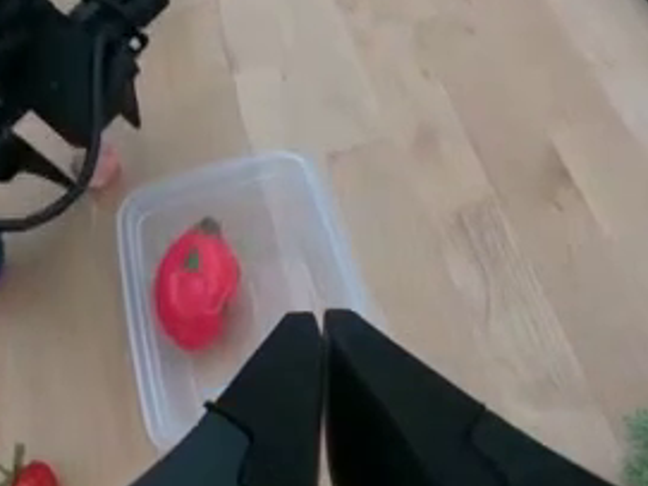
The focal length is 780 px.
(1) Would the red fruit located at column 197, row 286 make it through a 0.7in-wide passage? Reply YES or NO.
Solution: NO
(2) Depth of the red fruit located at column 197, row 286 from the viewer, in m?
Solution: around 0.428m
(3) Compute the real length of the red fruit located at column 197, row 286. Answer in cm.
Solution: around 6.9cm
